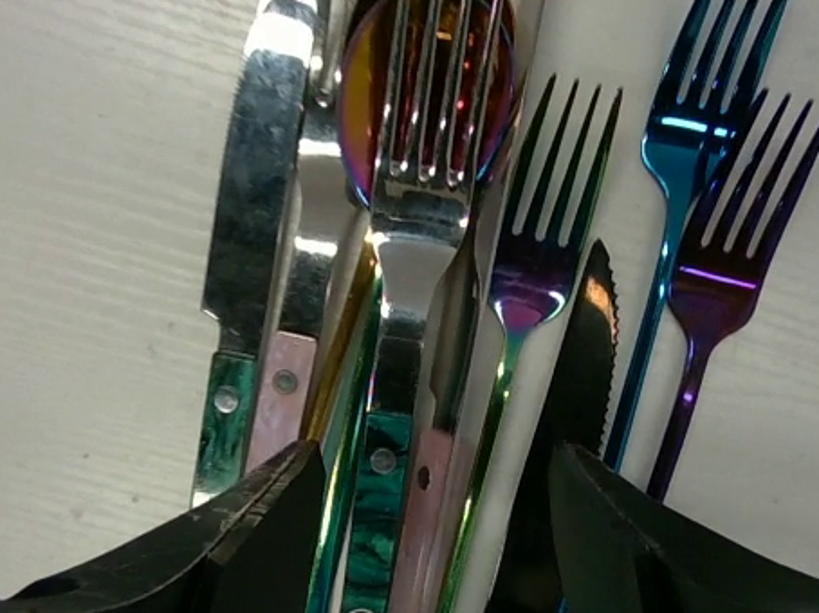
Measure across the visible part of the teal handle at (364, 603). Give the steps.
True span ≈ 1.1 cm
Edges: (342, 601), (385, 606)
Span in pixels = √((385 − 342)² + (606 − 601)²) = 43 px
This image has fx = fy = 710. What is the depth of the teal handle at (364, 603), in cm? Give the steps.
Distance from the camera = focal length × true span ÷ span in pixels = 710 × 1.1 ÷ 43 = 18.2 cm
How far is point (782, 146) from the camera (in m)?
0.179
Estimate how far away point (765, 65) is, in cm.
17.7
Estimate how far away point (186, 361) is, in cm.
19.0
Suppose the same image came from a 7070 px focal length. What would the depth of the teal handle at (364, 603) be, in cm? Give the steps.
Distance from the camera = focal length × true span ÷ span in pixels = 7070 × 1.1 ÷ 43 = 180.9 cm
